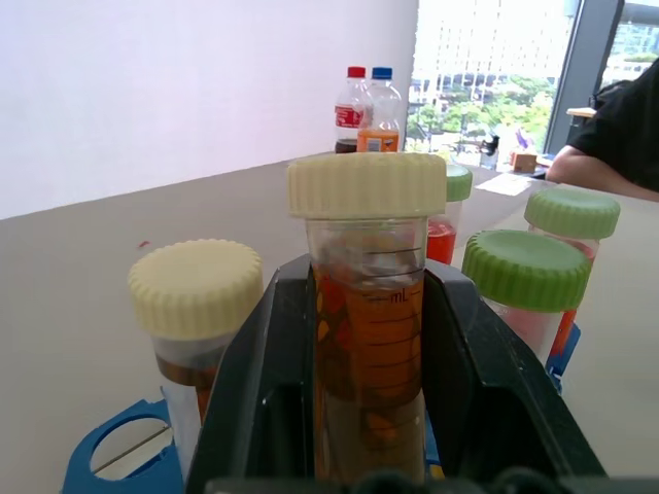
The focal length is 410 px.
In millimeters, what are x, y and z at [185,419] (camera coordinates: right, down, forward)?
(-42, 51, 120)

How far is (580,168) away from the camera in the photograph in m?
0.857

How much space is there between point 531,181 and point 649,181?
0.274 meters

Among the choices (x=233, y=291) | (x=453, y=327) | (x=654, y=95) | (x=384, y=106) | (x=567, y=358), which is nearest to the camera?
(x=453, y=327)

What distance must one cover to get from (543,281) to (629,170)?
36.86 inches

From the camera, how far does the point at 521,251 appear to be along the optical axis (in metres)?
0.120

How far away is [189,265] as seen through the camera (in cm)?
11.0

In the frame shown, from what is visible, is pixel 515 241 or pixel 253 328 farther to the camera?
pixel 515 241

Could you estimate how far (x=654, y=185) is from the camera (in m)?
0.818

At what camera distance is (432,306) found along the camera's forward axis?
85 mm

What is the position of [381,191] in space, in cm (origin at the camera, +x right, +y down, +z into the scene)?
(1.0, -1.0, 7.4)

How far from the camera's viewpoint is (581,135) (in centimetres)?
87.8

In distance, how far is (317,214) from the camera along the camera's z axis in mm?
80

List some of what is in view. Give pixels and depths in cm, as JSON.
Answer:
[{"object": "pale yellow cap", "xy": [195, 294], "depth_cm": 10.0}]

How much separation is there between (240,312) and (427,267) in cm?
4.8

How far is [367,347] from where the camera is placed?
82 millimetres

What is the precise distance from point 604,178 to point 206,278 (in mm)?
970

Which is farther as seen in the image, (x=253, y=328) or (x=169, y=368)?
(x=169, y=368)
